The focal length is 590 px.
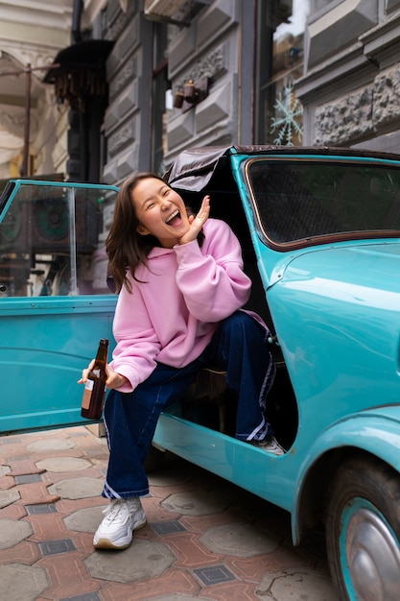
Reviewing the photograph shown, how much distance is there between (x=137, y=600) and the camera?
1920 mm

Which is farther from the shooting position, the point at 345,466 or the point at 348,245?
the point at 348,245

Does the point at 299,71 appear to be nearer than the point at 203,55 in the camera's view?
Yes

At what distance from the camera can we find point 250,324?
232 centimetres

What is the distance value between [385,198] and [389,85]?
80.9 inches

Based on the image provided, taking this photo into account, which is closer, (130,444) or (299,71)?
(130,444)

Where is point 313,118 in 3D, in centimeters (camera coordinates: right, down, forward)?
(99, -159, 512)

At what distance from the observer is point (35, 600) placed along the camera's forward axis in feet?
6.32

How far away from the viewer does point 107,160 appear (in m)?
11.1

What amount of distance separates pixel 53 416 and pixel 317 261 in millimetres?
1603

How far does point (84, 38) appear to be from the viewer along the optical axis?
12.5 meters

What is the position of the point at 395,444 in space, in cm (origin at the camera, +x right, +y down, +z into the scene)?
(48, 36, 145)

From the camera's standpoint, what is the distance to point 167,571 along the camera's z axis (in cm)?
212

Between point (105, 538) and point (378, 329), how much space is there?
137 cm

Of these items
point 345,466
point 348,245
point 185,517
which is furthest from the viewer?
point 185,517

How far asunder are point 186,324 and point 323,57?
3.43 meters

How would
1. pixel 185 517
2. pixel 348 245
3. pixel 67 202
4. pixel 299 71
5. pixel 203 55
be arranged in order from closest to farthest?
pixel 348 245
pixel 185 517
pixel 67 202
pixel 299 71
pixel 203 55

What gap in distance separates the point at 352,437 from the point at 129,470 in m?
1.09

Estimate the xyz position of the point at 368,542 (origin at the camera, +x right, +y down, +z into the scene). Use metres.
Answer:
(0.45, 0.65, 1.57)

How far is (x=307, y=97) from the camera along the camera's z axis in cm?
517

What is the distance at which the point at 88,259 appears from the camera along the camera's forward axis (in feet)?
11.1

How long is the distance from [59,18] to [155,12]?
6955mm

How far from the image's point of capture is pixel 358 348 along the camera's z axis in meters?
1.66
